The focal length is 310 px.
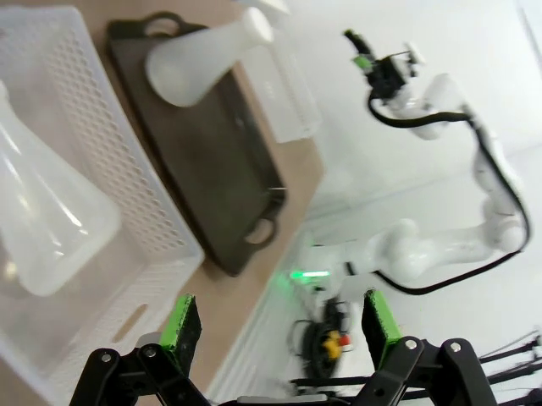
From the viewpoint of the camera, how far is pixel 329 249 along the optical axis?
1005 mm

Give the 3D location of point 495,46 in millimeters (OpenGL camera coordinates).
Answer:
(1199, 854, -1156)

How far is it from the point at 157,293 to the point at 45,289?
0.116m

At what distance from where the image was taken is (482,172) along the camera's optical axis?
2.178 feet

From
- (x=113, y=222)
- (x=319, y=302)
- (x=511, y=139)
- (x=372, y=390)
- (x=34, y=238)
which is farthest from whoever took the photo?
(x=511, y=139)

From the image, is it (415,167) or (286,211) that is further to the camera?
(415,167)

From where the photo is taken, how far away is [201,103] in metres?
0.492

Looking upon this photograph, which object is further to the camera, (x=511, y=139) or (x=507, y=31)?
(x=511, y=139)

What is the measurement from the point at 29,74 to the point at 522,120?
2034 mm

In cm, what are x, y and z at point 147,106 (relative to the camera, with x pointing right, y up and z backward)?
(-16.8, 13.6, -38.0)

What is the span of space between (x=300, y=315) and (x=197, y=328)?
87.0cm

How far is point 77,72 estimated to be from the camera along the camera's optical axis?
23.4cm

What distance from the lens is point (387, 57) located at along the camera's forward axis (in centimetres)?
59.4

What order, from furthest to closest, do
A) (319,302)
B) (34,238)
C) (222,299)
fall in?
(319,302), (222,299), (34,238)

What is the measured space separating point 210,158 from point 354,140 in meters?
1.359

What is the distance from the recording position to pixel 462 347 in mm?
81

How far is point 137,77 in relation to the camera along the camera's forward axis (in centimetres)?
37.1

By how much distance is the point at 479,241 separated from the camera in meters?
0.771

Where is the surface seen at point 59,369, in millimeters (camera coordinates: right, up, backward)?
(-183, -141, -193)

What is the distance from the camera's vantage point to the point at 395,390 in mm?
70

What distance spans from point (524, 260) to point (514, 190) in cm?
142.1

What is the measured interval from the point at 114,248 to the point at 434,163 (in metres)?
1.739

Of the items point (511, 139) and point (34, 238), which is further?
point (511, 139)
